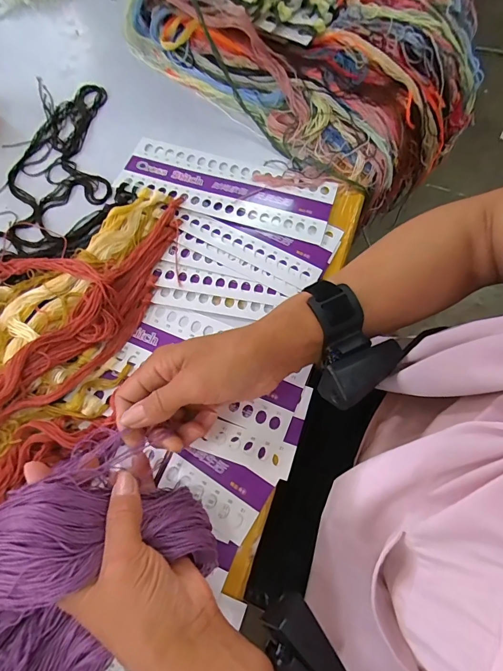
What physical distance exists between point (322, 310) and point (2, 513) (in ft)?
0.831

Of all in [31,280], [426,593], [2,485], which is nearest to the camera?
[426,593]

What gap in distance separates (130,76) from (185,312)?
13.88 inches

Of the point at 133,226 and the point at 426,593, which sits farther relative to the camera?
the point at 133,226

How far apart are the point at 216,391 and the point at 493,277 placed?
0.803 ft

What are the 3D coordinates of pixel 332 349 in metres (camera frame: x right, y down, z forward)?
(0.064, 0.011, 0.292)

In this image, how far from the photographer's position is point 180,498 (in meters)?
0.280

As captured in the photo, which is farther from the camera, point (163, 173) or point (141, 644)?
point (163, 173)

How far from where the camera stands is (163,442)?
278mm

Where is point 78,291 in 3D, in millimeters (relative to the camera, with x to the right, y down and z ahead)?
(-172, -44, 370)

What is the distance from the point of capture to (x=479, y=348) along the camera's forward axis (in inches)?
8.12

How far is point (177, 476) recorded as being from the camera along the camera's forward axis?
1.061 ft

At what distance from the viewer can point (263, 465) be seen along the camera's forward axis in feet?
1.070

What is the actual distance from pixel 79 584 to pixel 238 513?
0.130 m

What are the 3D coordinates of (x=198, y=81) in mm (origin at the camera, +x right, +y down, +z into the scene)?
(-67, -326, 476)

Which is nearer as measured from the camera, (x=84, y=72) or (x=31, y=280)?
(x=31, y=280)

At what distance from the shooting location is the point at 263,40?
42.8 cm

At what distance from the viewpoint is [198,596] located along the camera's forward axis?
0.240 m

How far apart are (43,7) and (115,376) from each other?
1.912 feet

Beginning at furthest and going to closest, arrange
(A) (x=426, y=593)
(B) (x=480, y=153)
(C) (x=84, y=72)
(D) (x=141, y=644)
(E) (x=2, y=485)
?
1. (B) (x=480, y=153)
2. (C) (x=84, y=72)
3. (E) (x=2, y=485)
4. (A) (x=426, y=593)
5. (D) (x=141, y=644)

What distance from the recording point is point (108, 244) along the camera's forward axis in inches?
15.27

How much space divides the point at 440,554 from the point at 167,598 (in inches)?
6.51

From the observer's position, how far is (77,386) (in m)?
0.342
